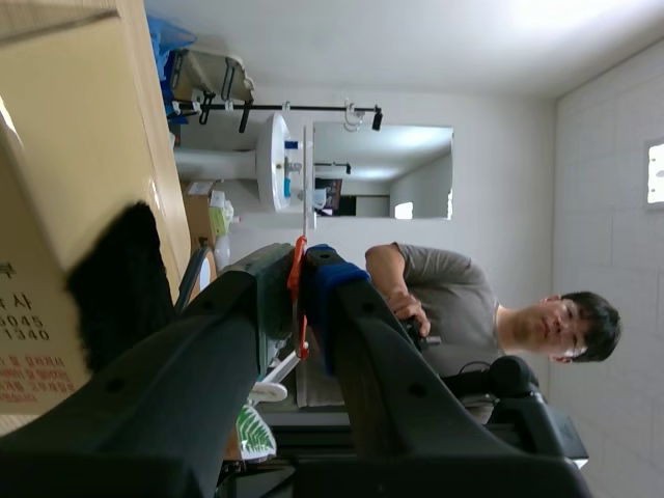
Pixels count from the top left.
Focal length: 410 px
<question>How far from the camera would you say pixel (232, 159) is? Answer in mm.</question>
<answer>2277 millimeters</answer>
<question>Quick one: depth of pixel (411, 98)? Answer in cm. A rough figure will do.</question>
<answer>246 centimeters</answer>
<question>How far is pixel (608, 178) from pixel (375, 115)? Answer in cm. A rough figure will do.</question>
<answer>127 centimeters</answer>
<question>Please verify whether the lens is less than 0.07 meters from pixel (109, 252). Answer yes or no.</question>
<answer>No</answer>
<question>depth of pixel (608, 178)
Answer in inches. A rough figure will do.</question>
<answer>81 inches</answer>
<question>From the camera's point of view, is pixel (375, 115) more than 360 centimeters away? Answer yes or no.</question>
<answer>No</answer>
